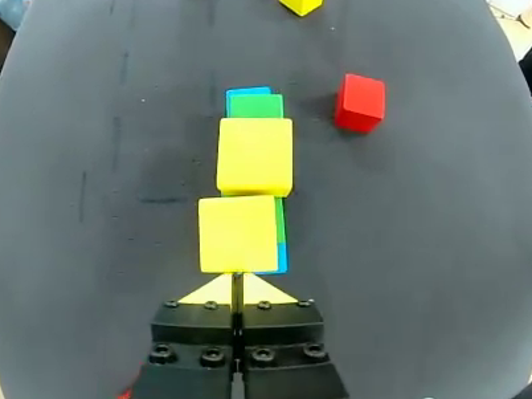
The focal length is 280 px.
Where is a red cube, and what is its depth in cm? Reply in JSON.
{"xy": [360, 106], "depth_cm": 17.5}
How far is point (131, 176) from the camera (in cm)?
21.2
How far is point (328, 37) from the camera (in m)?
0.22
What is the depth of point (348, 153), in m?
0.20
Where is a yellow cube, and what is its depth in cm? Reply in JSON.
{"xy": [237, 226], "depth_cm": 11.0}
